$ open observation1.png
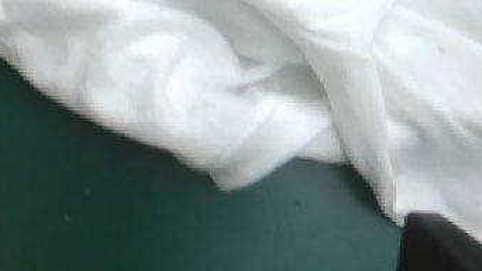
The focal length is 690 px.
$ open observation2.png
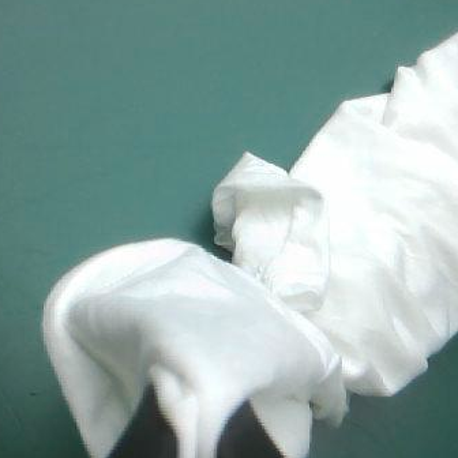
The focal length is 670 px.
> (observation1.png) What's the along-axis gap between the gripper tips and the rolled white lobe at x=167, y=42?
about 17.1 centimetres
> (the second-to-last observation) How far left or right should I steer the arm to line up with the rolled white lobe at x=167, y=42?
left 0.9 centimetres
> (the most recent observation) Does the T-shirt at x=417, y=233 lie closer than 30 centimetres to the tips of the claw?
yes
